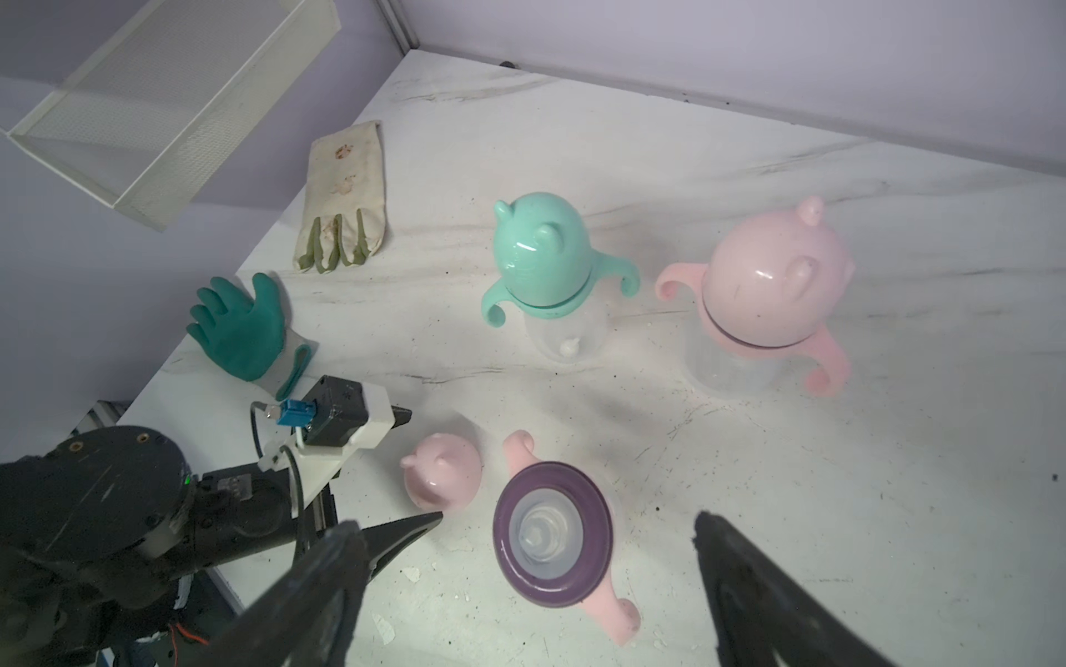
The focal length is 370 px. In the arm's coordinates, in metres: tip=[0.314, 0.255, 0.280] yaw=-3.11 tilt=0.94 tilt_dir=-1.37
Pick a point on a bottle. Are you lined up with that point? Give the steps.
Bottle: pixel (551, 549)
Where the gripper would land if lowered vertically: (578, 530)
Offset right in the picture ~ -0.014 m
Offset up in the picture ~ -0.008 m
Picture right, in the arm's axes = (cos(yaw), sin(yaw)) = (cos(-3.11), sin(-3.11)) = (-1.000, -0.032)
Picture up, in the arm's axes = (-sin(yaw), cos(yaw)) = (0.032, -1.000)
Move = offset right * picture right + offset up * picture up = -0.014 * (-1.000, -0.032) + (-0.008) * (0.032, -1.000) = (0.014, 0.008) m
New position = tip + move = (0.314, 0.255) + (0.014, 0.008) = (0.328, 0.263) m
Length of the move = sqrt(0.014**2 + 0.008**2) = 0.016 m
Lined up (within 0.02 m)? 0.016 < 0.02, so yes
